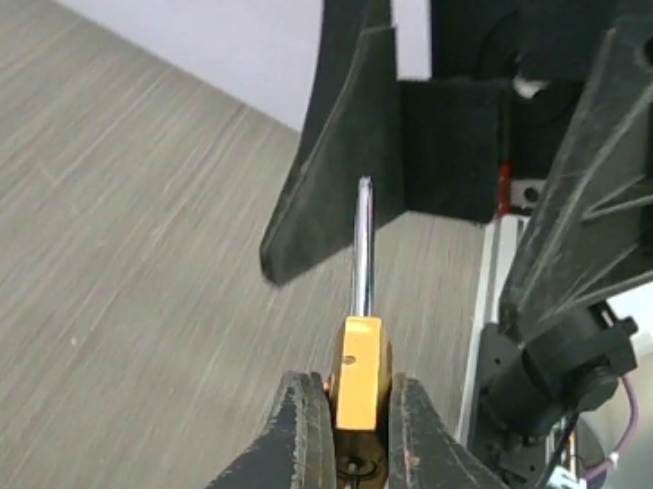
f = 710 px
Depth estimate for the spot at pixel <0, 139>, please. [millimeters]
592 millimeters.
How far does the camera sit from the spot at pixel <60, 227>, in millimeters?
552 millimeters.
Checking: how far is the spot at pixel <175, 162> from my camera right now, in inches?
26.0 inches.
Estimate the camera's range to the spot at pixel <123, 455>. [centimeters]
44.0 centimeters.
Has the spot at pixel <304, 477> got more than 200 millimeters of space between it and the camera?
No.
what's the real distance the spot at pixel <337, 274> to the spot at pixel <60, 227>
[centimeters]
23.3 centimeters.
